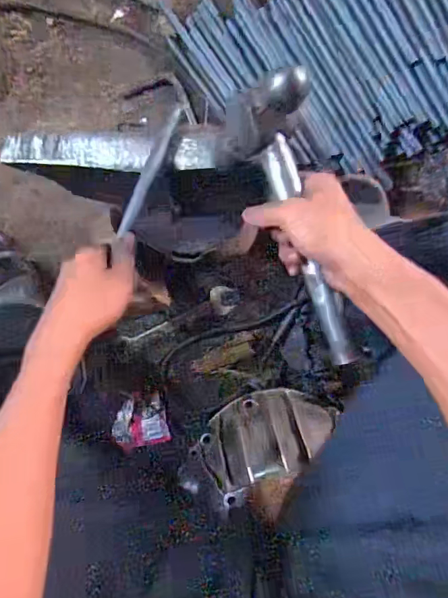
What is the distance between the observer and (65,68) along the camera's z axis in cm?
87.9

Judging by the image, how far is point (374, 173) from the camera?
809mm

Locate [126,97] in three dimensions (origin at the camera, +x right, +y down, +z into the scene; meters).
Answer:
(-0.184, -0.380, 0.859)

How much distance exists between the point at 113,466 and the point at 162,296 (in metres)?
0.313

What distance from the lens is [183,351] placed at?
2.809 ft

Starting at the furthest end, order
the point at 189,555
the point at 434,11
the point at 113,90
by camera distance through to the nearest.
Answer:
the point at 113,90
the point at 434,11
the point at 189,555

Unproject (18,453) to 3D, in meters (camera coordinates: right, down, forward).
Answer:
(-0.139, 0.104, 0.308)

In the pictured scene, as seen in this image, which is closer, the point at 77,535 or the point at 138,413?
the point at 77,535

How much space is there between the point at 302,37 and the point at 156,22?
28.0 centimetres

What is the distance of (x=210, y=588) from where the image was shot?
60.2 cm

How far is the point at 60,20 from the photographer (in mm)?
879

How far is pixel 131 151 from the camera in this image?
0.506m

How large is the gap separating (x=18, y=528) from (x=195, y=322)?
0.588m

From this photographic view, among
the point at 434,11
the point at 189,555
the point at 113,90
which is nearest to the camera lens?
the point at 189,555

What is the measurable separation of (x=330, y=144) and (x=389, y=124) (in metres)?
0.101

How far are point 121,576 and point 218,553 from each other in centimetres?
13.6

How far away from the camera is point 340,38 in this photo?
0.787 m

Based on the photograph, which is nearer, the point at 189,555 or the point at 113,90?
the point at 189,555

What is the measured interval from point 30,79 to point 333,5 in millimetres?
576

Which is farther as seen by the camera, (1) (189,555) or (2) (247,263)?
(2) (247,263)

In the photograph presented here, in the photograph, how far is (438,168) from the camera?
2.701 ft

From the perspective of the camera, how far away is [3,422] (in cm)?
32.3

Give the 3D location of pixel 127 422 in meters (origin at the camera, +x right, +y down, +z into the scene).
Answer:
(-0.175, 0.225, 0.829)
